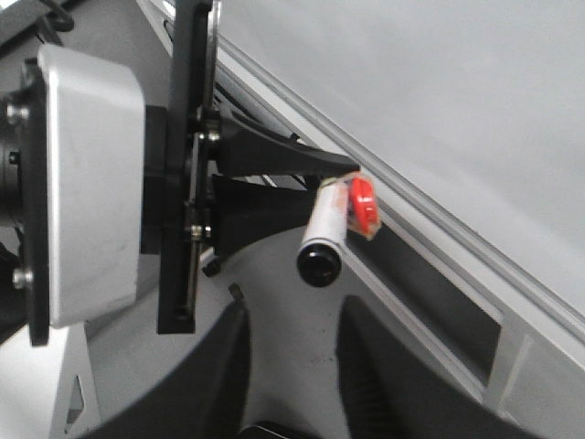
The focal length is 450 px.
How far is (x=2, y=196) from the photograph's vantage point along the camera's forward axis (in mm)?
139

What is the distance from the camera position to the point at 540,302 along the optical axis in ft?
0.863

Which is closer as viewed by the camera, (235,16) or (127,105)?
(127,105)

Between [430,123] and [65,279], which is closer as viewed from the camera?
[65,279]

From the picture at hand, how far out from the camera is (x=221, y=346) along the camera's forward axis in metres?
0.087

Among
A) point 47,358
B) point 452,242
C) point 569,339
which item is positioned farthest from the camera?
point 47,358

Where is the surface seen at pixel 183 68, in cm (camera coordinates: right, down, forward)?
(-4.3, -5.3, 17.0)

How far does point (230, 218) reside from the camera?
0.192 m

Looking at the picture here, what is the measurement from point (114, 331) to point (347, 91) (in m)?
1.206

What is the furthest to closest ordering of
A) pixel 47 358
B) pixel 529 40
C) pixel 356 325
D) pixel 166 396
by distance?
pixel 47 358 > pixel 529 40 > pixel 356 325 > pixel 166 396

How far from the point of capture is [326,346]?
1.115 meters

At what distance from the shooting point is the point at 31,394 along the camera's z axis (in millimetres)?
449

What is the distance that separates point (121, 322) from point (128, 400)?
0.735 feet

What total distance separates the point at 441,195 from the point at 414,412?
0.244 meters

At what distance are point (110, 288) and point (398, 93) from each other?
195mm

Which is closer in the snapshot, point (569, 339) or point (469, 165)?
point (469, 165)

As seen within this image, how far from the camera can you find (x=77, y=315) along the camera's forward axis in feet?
0.382

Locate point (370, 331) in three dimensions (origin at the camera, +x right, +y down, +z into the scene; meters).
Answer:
(0.015, 0.025, 0.092)

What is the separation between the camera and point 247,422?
108.0cm

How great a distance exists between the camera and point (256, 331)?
1.186 meters

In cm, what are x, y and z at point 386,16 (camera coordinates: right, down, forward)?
(4.4, -9.5, 22.0)

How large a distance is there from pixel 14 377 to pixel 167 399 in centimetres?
48.4

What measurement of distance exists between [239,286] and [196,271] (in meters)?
1.094
